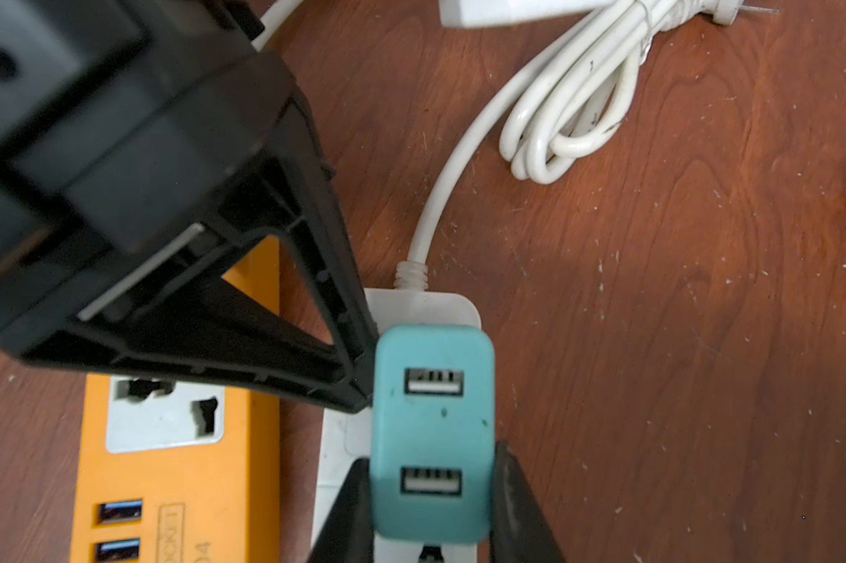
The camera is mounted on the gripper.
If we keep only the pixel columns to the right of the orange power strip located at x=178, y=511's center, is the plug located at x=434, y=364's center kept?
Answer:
yes
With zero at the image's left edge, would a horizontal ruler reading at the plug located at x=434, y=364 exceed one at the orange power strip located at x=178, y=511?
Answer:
yes
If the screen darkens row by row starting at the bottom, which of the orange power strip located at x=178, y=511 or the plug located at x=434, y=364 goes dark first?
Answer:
the orange power strip
